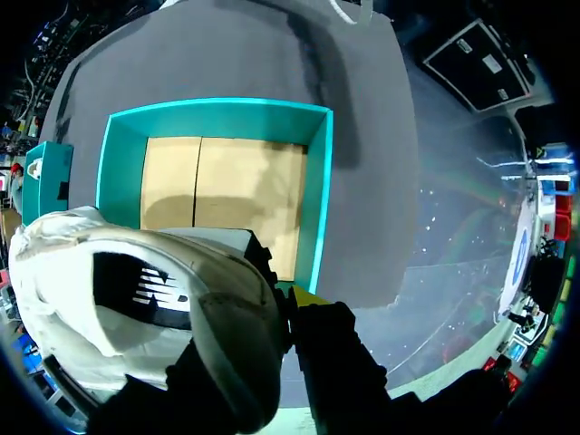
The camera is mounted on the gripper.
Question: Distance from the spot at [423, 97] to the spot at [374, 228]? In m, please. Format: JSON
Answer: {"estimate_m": 1.549}

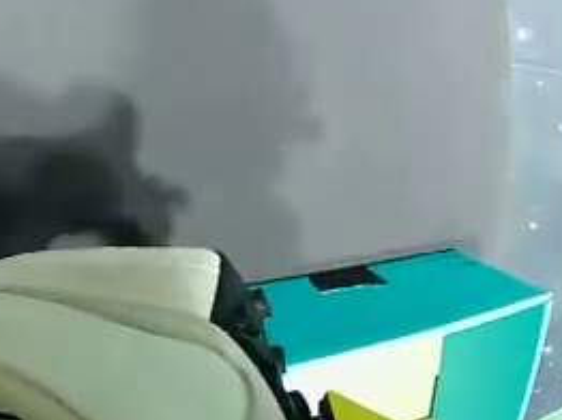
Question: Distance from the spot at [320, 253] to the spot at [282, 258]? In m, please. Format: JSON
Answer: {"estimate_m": 0.037}

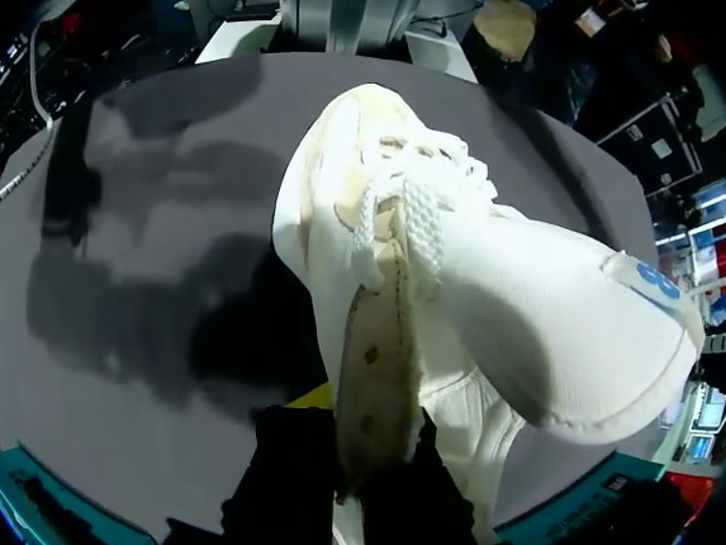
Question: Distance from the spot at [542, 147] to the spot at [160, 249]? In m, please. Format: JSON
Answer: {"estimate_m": 0.484}

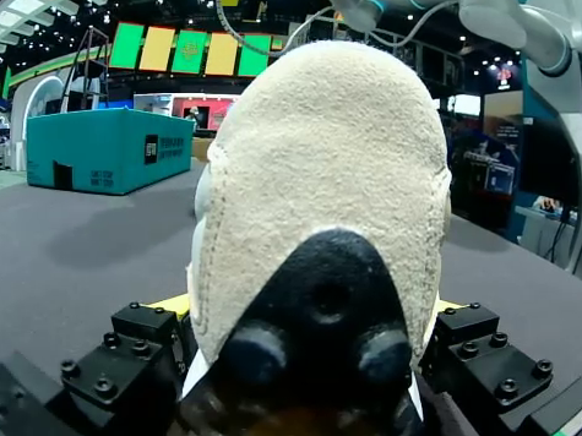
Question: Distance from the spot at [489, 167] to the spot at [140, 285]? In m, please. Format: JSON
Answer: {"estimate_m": 4.680}

